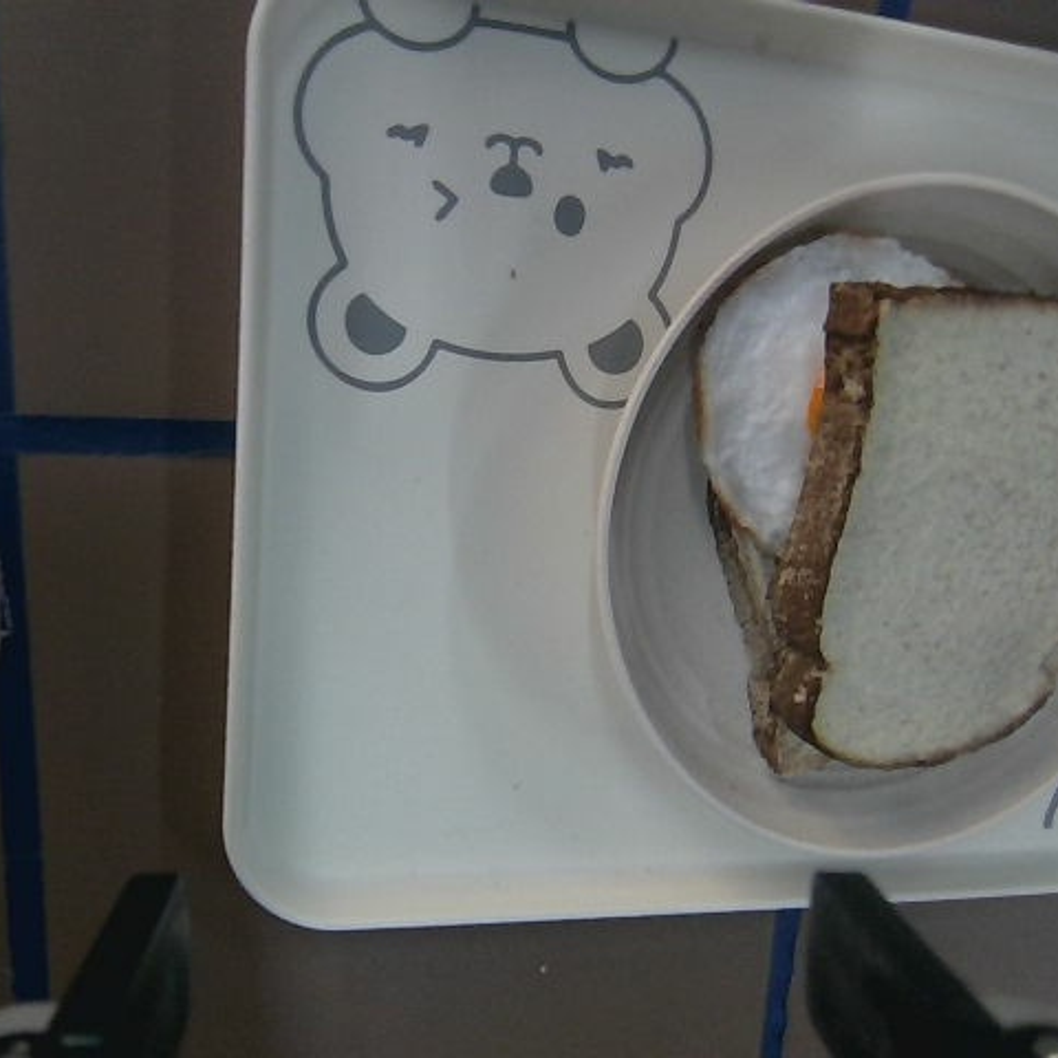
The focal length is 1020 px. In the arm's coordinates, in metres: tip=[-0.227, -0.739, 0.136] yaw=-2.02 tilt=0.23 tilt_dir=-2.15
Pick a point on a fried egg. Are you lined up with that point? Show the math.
Fried egg: pixel (763, 347)
Where the gripper would land: (352, 677)
Offset right in the image ≈ 0.104 m
Offset up in the image ≈ 0.088 m
Image right, in the arm's axes = (cos(yaw), sin(yaw)) = (cos(-2.02), sin(-2.02)) = (-0.434, -0.901)
Image up, in the arm's axes = (-sin(yaw), cos(yaw)) = (0.901, -0.434)
Move = offset right * image right + offset up * image up = 0.104 * (-0.434, -0.901) + 0.088 * (0.901, -0.434) = (0.034, -0.132) m
Target = tip + move = (-0.227, -0.739) + (0.034, -0.132) = (-0.193, -0.871) m
Distance to move = sqrt(0.034^2 + (-0.132)^2) = 0.136 m
Lined up (within 0.02 m)? 0.136 >= 0.02, so no
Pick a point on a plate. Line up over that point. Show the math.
Plate: pixel (992, 232)
Where the gripper would land: (352, 677)
Offset right in the image ≈ 0.174 m
Offset up in the image ≈ 0.118 m
Image right, in the arm's axes = (cos(yaw), sin(yaw)) = (cos(-2.02), sin(-2.02)) = (-0.434, -0.901)
Image up, in the arm's axes = (-sin(yaw), cos(yaw)) = (0.901, -0.434)
Move = offset right * image right + offset up * image up = 0.174 * (-0.434, -0.901) + 0.118 * (0.901, -0.434) = (0.031, -0.208) m
Target = tip + move = (-0.227, -0.739) + (0.031, -0.208) = (-0.196, -0.947) m
Distance to move = sqrt(0.031^2 + (-0.208)^2) = 0.210 m
Lined up already (within 0.02 m)? 0.210 >= 0.02, so no
